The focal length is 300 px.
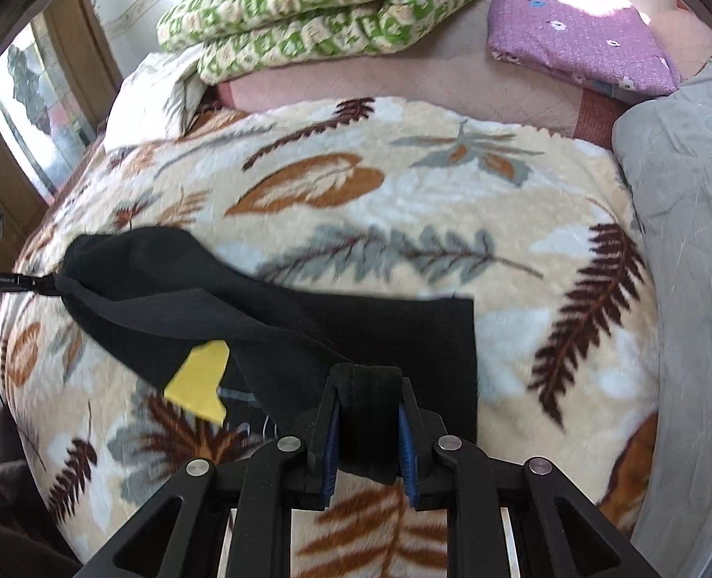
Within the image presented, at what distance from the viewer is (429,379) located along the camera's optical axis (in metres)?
0.149

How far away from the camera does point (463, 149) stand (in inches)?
11.86

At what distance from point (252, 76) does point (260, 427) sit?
1.915 feet

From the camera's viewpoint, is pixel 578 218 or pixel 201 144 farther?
pixel 201 144

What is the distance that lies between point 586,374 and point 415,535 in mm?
141

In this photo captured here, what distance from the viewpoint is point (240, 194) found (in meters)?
0.313

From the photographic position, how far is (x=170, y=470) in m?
0.148

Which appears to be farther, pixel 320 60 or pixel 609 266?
pixel 320 60

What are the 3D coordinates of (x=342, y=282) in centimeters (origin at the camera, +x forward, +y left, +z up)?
(21.6, 1.0, 0.4)

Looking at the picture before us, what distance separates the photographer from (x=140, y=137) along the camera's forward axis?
499 millimetres

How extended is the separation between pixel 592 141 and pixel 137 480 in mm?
610

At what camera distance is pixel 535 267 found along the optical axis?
19.5 centimetres

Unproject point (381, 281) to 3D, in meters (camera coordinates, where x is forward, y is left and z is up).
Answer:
(0.209, -0.017, 0.005)

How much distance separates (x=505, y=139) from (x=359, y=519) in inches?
15.86

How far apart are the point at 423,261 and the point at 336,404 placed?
139 mm

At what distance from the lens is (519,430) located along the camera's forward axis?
13.6 centimetres

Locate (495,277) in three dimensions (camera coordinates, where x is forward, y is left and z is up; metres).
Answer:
(0.196, -0.098, 0.009)

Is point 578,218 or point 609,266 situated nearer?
point 609,266

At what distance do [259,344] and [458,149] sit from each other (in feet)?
0.963

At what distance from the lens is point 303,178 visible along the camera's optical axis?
0.307 meters

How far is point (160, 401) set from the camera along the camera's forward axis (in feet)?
0.600

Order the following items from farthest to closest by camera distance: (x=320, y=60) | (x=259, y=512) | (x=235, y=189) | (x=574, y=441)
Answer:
(x=320, y=60), (x=235, y=189), (x=574, y=441), (x=259, y=512)

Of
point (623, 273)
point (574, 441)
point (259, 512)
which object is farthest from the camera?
point (623, 273)
